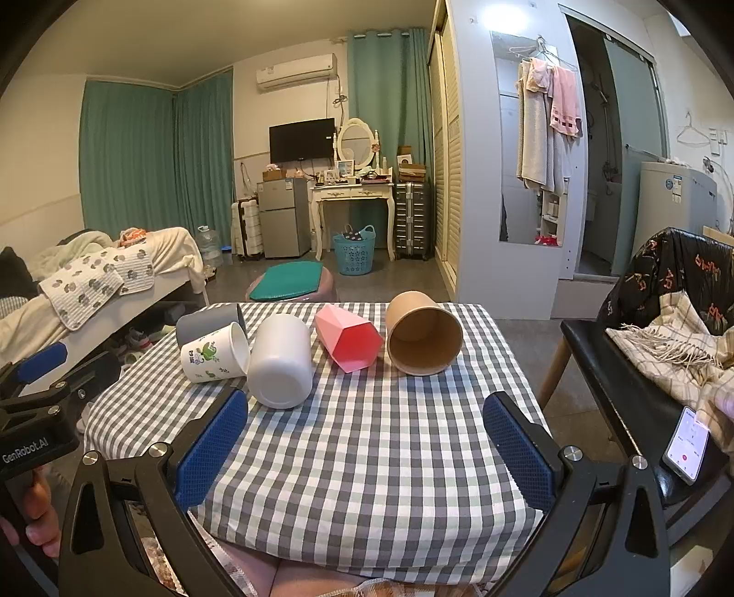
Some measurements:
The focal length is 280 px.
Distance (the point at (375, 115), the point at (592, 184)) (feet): 7.2
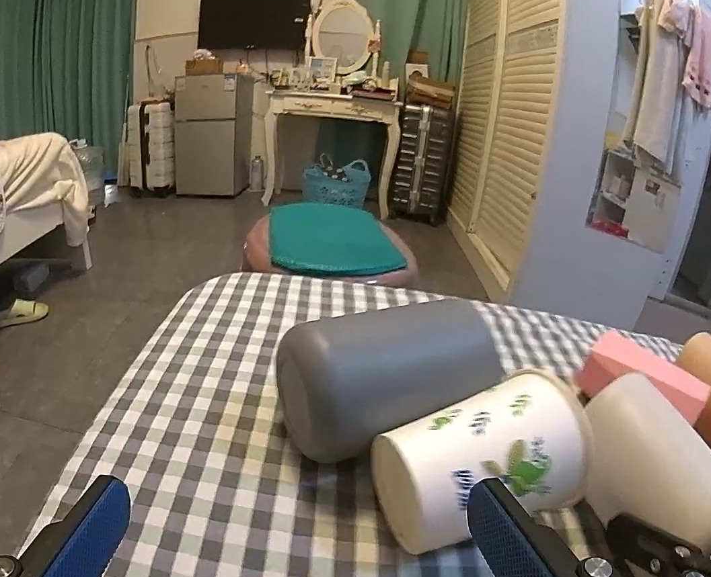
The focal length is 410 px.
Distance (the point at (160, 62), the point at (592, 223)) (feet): 9.1
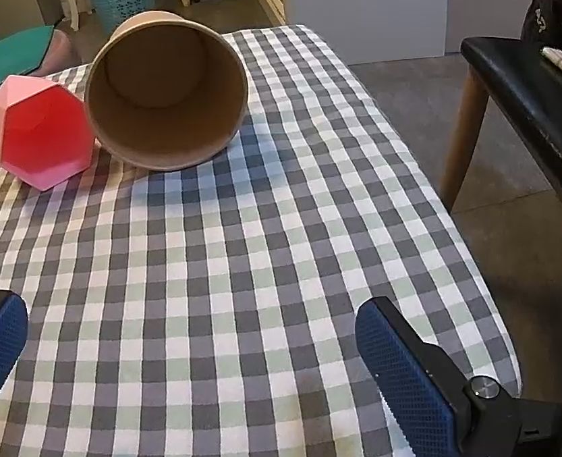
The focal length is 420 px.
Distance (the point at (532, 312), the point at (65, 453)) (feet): 2.8
